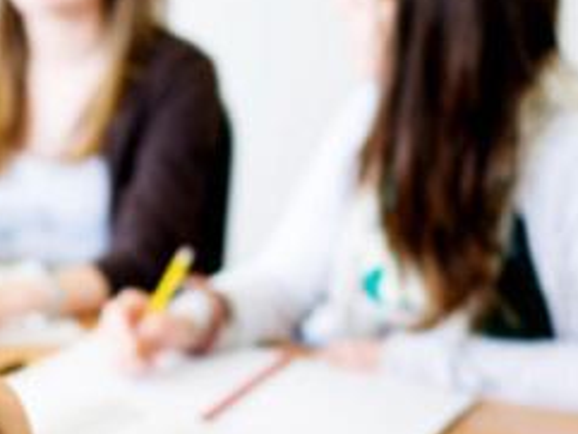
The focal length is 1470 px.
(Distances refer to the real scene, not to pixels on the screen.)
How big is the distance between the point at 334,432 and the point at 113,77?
844mm

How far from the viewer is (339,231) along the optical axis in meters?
2.18

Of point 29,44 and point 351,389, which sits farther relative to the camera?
point 29,44

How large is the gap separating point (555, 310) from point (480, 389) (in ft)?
0.64

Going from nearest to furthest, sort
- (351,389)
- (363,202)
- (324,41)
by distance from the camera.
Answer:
1. (351,389)
2. (363,202)
3. (324,41)

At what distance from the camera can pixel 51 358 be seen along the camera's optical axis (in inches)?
70.5

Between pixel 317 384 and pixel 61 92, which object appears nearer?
pixel 317 384

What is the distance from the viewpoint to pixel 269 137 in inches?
142

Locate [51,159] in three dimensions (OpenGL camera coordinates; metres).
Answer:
(-0.37, 0.09, -2.29)

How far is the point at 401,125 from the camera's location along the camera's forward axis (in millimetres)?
1949

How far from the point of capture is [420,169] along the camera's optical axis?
1.94 metres

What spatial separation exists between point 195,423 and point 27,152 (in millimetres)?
822

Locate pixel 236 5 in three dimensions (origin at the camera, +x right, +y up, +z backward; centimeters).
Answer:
(-13, 51, -355)

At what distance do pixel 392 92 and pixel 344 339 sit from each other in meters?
0.35

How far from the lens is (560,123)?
1.93m

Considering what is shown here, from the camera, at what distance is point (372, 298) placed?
81.6 inches

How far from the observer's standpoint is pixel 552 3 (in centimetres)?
195

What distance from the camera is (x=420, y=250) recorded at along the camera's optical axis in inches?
77.1

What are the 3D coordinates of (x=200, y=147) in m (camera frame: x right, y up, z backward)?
(-0.14, 0.11, -2.28)

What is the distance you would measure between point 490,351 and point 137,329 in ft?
1.45

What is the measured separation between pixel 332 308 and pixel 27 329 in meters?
0.46

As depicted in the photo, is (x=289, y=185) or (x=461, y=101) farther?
(x=289, y=185)

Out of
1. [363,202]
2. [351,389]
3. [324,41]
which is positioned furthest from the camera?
[324,41]
